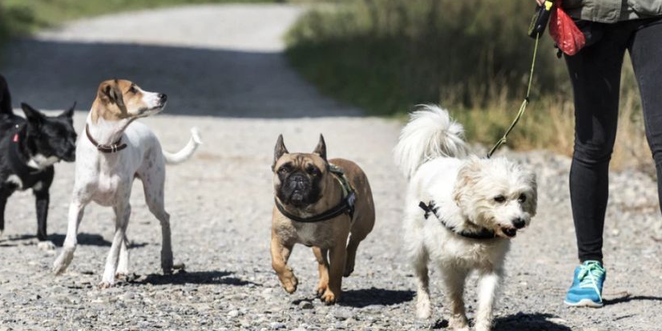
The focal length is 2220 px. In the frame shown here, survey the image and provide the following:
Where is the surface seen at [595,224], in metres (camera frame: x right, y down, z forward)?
(1.41, 0.31, 11.84)

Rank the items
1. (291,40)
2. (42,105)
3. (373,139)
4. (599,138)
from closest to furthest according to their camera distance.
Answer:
(599,138) < (373,139) < (42,105) < (291,40)

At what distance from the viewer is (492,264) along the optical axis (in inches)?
392

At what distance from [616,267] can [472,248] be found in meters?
4.99

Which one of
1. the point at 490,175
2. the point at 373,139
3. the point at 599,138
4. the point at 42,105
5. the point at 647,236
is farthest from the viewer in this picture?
the point at 42,105

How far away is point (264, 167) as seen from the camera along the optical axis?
21.6 m

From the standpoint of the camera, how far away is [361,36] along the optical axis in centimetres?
3903

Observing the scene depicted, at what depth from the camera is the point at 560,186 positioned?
19.6 metres

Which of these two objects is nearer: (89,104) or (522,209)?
(522,209)

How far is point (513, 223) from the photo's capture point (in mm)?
9346

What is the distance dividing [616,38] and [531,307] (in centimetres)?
161

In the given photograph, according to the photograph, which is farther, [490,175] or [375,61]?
[375,61]

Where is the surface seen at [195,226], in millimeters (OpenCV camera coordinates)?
(-1002, 449, 16404)

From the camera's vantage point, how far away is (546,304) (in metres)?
12.1

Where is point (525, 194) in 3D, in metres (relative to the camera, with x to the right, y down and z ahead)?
(0.83, 0.12, 9.50)

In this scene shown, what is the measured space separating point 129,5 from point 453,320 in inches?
2555

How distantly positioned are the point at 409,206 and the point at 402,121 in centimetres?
1639

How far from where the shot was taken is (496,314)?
37.4 feet

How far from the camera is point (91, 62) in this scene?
41.8 m

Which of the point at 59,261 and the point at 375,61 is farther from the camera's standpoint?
the point at 375,61

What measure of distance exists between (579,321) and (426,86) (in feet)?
57.0

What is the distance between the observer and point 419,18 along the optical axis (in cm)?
3341

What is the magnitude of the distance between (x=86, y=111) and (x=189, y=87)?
6625 mm
